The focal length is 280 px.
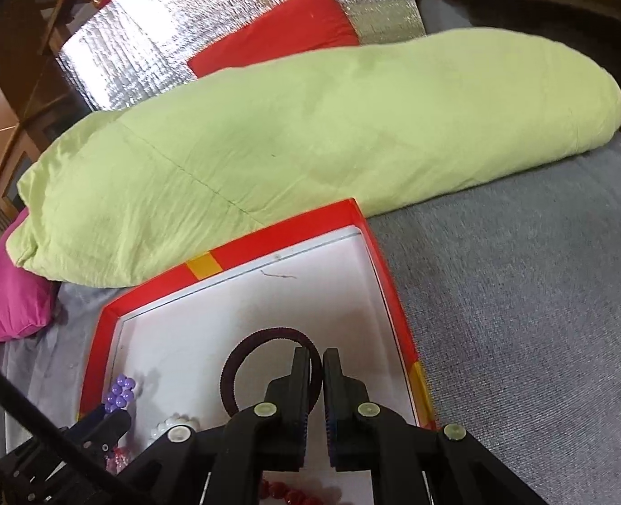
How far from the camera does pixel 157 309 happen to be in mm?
229

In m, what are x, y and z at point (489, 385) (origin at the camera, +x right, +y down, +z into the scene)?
(0.087, 0.062, 0.103)

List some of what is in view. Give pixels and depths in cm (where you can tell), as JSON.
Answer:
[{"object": "red cushion", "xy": [272, 31]}, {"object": "dark maroon ring bracelet", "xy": [258, 339]}, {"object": "lid", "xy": [235, 253], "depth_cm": 20.3}]

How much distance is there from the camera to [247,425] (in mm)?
67

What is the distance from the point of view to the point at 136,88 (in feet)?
2.002

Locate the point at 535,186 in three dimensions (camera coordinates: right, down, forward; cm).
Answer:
(18.3, -6.0, 16.9)

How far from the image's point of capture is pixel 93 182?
211 millimetres

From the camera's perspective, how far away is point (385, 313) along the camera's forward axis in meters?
0.145

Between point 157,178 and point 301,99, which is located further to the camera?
point 157,178

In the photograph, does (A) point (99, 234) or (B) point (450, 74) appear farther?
(A) point (99, 234)

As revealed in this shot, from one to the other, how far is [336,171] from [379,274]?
0.285ft

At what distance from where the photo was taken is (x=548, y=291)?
118 millimetres

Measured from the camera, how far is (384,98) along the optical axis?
169 mm

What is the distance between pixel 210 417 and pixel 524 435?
6.86 inches

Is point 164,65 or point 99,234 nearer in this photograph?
point 99,234

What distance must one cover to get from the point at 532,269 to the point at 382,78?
0.537 feet

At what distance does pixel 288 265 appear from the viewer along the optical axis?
0.643 feet

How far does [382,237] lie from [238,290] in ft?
0.367
